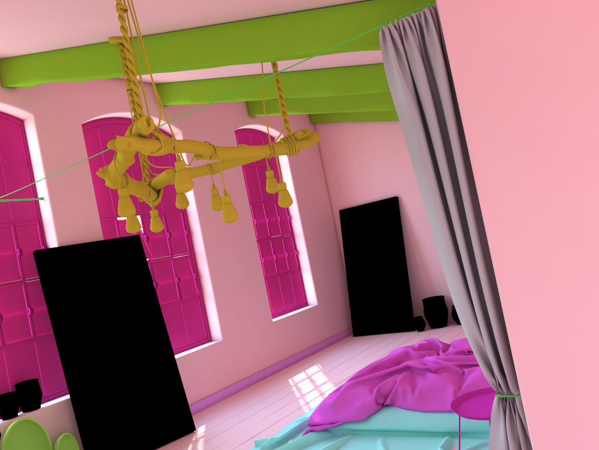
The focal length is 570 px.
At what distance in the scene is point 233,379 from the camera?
7485 millimetres

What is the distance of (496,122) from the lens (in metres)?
2.68

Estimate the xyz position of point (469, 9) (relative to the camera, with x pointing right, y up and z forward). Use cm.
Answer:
(81, 103, 271)

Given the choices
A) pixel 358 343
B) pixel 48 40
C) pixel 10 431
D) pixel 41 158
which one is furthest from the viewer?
pixel 358 343

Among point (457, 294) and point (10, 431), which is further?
point (10, 431)

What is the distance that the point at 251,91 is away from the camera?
21.1 ft

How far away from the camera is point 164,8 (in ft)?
11.9

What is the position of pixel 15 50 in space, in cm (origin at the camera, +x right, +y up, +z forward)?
(-257, 158, 517)

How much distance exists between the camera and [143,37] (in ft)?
14.6

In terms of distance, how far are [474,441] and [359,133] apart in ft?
21.1

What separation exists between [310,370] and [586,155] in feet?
19.5

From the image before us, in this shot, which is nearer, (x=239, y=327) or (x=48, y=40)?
(x=48, y=40)

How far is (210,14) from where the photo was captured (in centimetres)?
377

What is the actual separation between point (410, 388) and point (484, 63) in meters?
3.01

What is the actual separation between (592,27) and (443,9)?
2.27 ft

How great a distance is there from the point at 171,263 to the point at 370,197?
3944 mm

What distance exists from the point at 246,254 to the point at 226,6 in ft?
16.2

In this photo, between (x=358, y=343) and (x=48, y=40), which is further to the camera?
(x=358, y=343)

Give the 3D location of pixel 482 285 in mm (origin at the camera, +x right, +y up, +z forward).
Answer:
(910, -300, 2802)

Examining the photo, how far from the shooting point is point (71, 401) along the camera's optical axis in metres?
5.41

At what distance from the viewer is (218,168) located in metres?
4.26

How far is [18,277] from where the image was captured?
5667 mm

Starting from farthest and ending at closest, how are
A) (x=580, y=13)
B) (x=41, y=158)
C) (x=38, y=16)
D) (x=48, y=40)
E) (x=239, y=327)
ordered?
(x=239, y=327), (x=41, y=158), (x=48, y=40), (x=38, y=16), (x=580, y=13)
